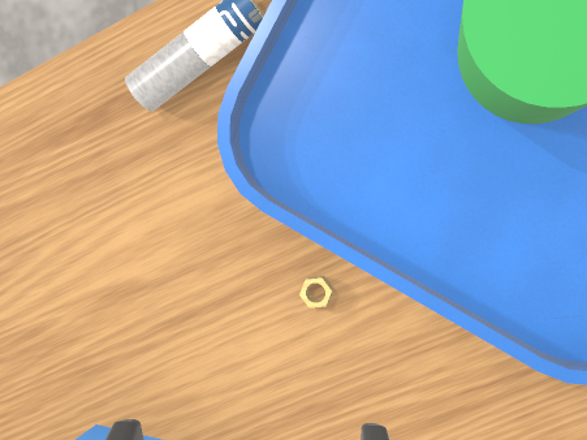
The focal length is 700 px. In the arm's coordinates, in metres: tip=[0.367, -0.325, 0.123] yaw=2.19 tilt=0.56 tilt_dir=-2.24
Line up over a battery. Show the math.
Battery: at (195, 50)
Going straight down, the gripper lands at: (348, 306)
Offset right in the picture ≈ -0.049 m
Offset up in the picture ≈ 0.084 m
Picture right, in the arm's axes = (cos(yaw), sin(yaw)) = (cos(2.19), sin(2.19)) = (-0.580, 0.814)
Picture up, in the arm's axes = (-sin(yaw), cos(yaw)) = (-0.814, -0.580)
Move = offset right * picture right + offset up * picture up = -0.049 * (-0.580, 0.814) + 0.084 * (-0.814, -0.580) = (-0.040, -0.089) m
New position = tip + move = (0.367, -0.325) + (-0.040, -0.089) = (0.327, -0.414) m
Length of the move = sqrt((-0.040)^2 + (-0.089)^2) = 0.098 m
Lined up already (within 0.02 m)? 0.098 >= 0.02, so no
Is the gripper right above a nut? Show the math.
Nut: at (307, 296)
Going straight down, the gripper lands at: (348, 306)
Offset right in the picture ≈ -0.013 m
Offset up in the picture ≈ 0.003 m
Picture right, in the arm's axes = (cos(yaw), sin(yaw)) = (cos(2.19), sin(2.19)) = (-0.580, 0.814)
Picture up, in the arm's axes = (-sin(yaw), cos(yaw)) = (-0.814, -0.580)
Move = offset right * picture right + offset up * picture up = -0.013 * (-0.580, 0.814) + 0.003 * (-0.814, -0.580) = (0.005, -0.012) m
New position = tip + move = (0.367, -0.325) + (0.005, -0.012) = (0.372, -0.337) m
Length of the move = sqrt(0.005^2 + (-0.012)^2) = 0.013 m
Lined up (within 0.02 m)? 0.013 < 0.02, so yes
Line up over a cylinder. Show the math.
Cylinder: at (559, 16)
Going straight down, the gripper lands at: (348, 306)
Offset right in the picture ≈ 0.056 m
Offset up in the picture ≈ 0.083 m
Picture right, in the arm's axes = (cos(yaw), sin(yaw)) = (cos(2.19), sin(2.19)) = (-0.580, 0.814)
Picture up, in the arm's axes = (-sin(yaw), cos(yaw)) = (-0.814, -0.580)
Move = offset right * picture right + offset up * picture up = 0.056 * (-0.580, 0.814) + 0.083 * (-0.814, -0.580) = (-0.100, -0.003) m
New position = tip + move = (0.367, -0.325) + (-0.100, -0.003) = (0.267, -0.328) m
Length of the move = sqrt((-0.100)^2 + (-0.003)^2) = 0.100 m
Lined up already (within 0.02 m)? 0.100 >= 0.02, so no
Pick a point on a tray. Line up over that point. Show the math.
Tray: at (484, 192)
Going straight down, the gripper lands at: (348, 306)
Offset right in the picture ≈ 0.044 m
Offset up in the picture ≈ 0.039 m
Picture right, in the arm's axes = (cos(yaw), sin(yaw)) = (cos(2.19), sin(2.19)) = (-0.580, 0.814)
Picture up, in the arm's axes = (-sin(yaw), cos(yaw)) = (-0.814, -0.580)
Move = offset right * picture right + offset up * picture up = 0.044 * (-0.580, 0.814) + 0.039 * (-0.814, -0.580) = (-0.057, 0.013) m
New position = tip + move = (0.367, -0.325) + (-0.057, 0.013) = (0.310, -0.312) m
Length of the move = sqrt((-0.057)^2 + 0.013^2) = 0.058 m
Lined up already (within 0.02 m)? 0.058 >= 0.02, so no
